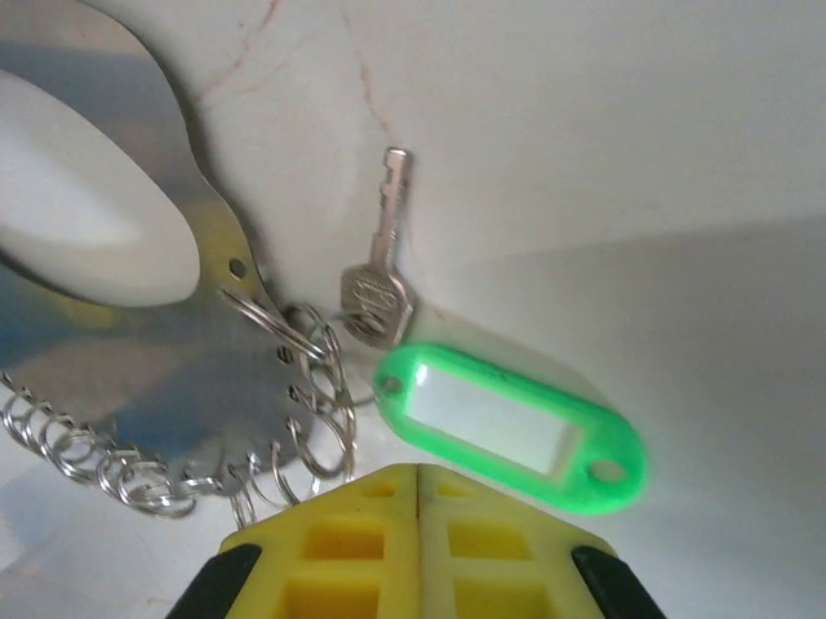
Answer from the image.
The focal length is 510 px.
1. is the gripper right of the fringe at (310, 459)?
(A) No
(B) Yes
(B)
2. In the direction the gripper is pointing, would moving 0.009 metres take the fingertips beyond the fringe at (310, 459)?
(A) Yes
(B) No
(B)
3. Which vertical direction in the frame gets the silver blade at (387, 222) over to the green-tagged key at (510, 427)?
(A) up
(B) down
(B)
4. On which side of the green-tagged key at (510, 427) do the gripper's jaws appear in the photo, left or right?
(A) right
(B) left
(B)
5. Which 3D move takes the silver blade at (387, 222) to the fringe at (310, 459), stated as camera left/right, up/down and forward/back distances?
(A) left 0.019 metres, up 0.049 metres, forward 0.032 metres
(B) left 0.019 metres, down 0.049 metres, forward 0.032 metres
(B)
